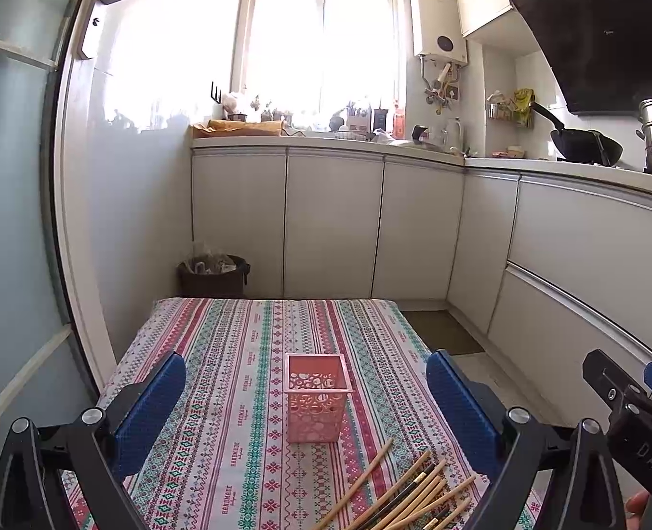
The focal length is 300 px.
- Range to pixel (194,377)?
- 1.4 ft
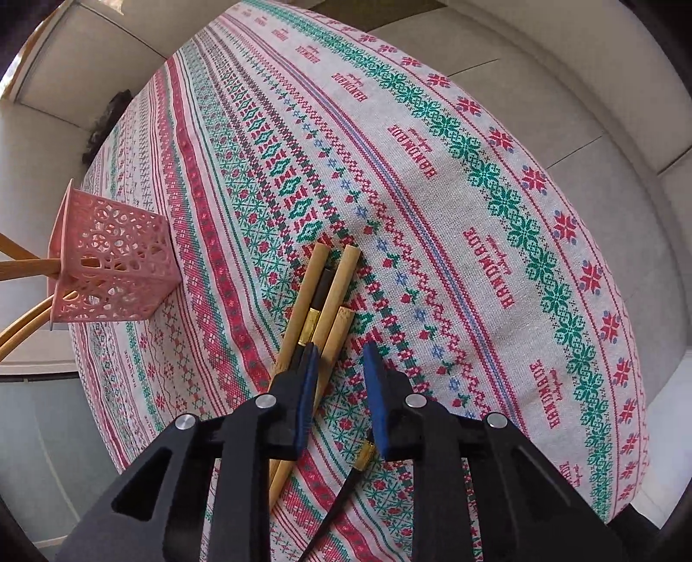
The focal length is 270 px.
- Range to pixel (265,248)?
- 0.5 ft
